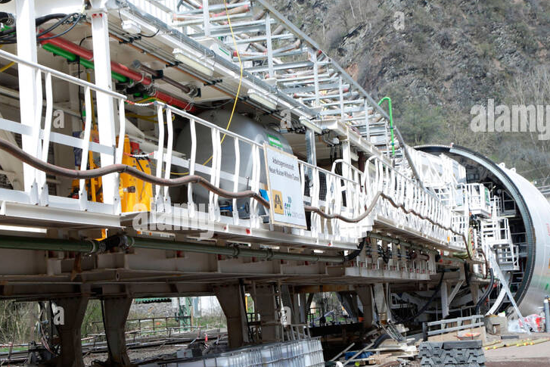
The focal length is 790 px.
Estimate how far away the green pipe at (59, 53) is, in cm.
902.3
